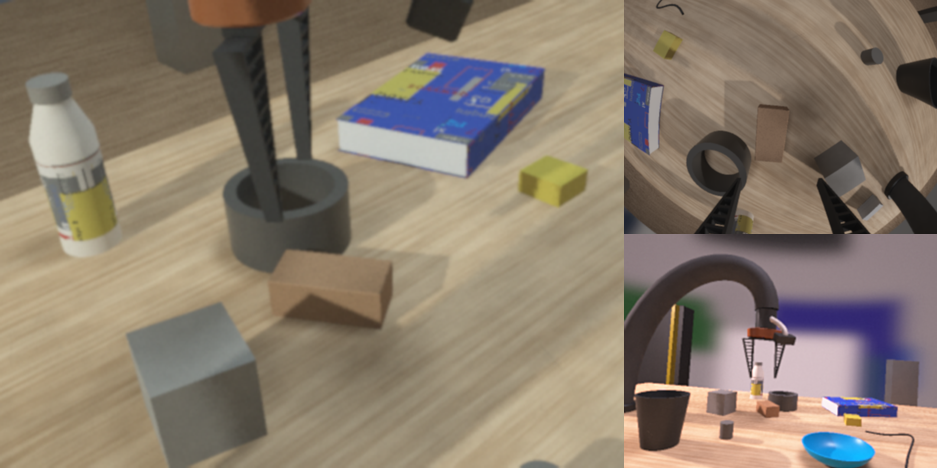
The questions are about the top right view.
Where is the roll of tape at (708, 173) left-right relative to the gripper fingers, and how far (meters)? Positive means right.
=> -0.119
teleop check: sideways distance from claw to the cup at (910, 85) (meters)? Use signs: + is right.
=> 0.227
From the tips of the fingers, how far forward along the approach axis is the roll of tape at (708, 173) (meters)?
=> 0.079
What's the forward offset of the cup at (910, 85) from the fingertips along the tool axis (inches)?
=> 2.3
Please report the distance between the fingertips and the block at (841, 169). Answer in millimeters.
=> 97
